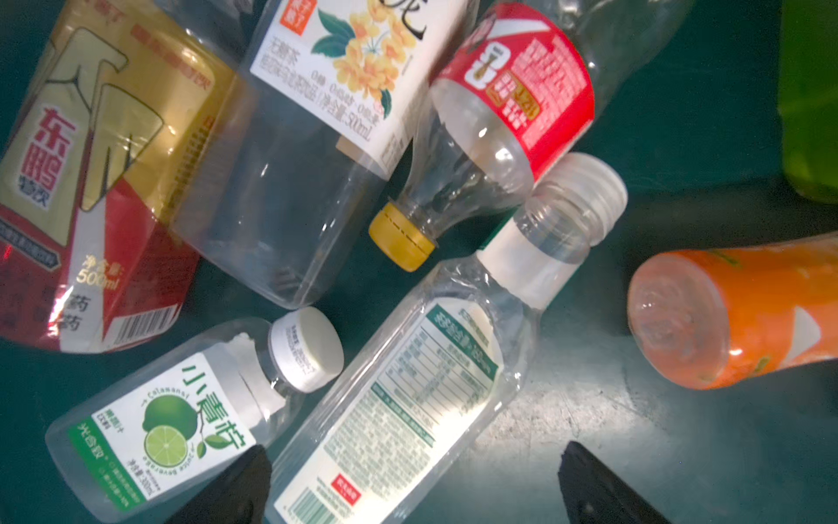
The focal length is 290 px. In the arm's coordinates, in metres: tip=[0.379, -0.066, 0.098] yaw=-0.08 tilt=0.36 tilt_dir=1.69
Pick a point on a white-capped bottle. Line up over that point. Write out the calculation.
White-capped bottle: at (434, 375)
Spot straight below the gripper: (415, 411)
Error right in the image ≈ 0.008 m
Error up in the image ≈ 0.014 m
Image right, in the arm's axes = (cos(yaw), sin(yaw)) = (cos(-0.08), sin(-0.08)) = (0.997, -0.080)
Image up, in the arm's axes = (-sin(yaw), cos(yaw)) = (0.080, 0.997)
Move = error right × image right + error up × image up = 0.008 × (0.997, -0.080) + 0.014 × (0.080, 0.997) = (0.009, 0.013) m
New position = tip + move = (0.379, -0.066) + (0.009, 0.013) = (0.388, -0.053) m
Distance to move = √(0.009² + 0.013²) = 0.016 m
Lined up before the move (within 0.02 m)? 0.016 < 0.02, so yes
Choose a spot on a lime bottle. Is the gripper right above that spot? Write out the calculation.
Lime bottle: at (149, 439)
Spot straight below the gripper: (415, 411)
Error right in the image ≈ -0.139 m
Error up in the image ≈ -0.029 m
Image right, in the arm's axes = (cos(yaw), sin(yaw)) = (cos(-0.08), sin(-0.08)) = (0.997, -0.080)
Image up, in the arm's axes = (-sin(yaw), cos(yaw)) = (0.080, 0.997)
Move = error right × image right + error up × image up = -0.139 × (0.997, -0.080) + (-0.029) × (0.080, 0.997) = (-0.141, -0.018) m
New position = tip + move = (0.379, -0.066) + (-0.141, -0.018) = (0.238, -0.084) m
Distance to move = √((-0.141)² + (-0.018)²) = 0.142 m
Lined up (within 0.02 m)? 0.142 ≥ 0.02, so no
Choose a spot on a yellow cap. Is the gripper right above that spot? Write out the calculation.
Yellow cap: at (400, 239)
Spot straight below the gripper: (415, 411)
Error right in the image ≈ -0.007 m
Error up in the image ≈ 0.065 m
Image right, in the arm's axes = (cos(yaw), sin(yaw)) = (cos(-0.08), sin(-0.08)) = (0.997, -0.080)
Image up, in the arm's axes = (-sin(yaw), cos(yaw)) = (0.080, 0.997)
Move = error right × image right + error up × image up = -0.007 × (0.997, -0.080) + 0.065 × (0.080, 0.997) = (-0.002, 0.065) m
New position = tip + move = (0.379, -0.066) + (-0.002, 0.065) = (0.377, -0.001) m
Distance to move = √((-0.002)² + 0.065²) = 0.065 m
Lined up (within 0.02 m)? 0.065 ≥ 0.02, so no
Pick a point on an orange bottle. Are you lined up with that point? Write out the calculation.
Orange bottle: at (734, 313)
Spot straight below the gripper: (415, 411)
Error right in the image ≈ 0.123 m
Error up in the image ≈ 0.038 m
Image right, in the arm's axes = (cos(yaw), sin(yaw)) = (cos(-0.08), sin(-0.08)) = (0.997, -0.080)
Image up, in the arm's axes = (-sin(yaw), cos(yaw)) = (0.080, 0.997)
Move = error right × image right + error up × image up = 0.123 × (0.997, -0.080) + 0.038 × (0.080, 0.997) = (0.126, 0.028) m
New position = tip + move = (0.379, -0.066) + (0.126, 0.028) = (0.505, -0.038) m
Distance to move = √(0.126² + 0.028²) = 0.129 m
Lined up (within 0.02 m)? 0.129 ≥ 0.02, so no
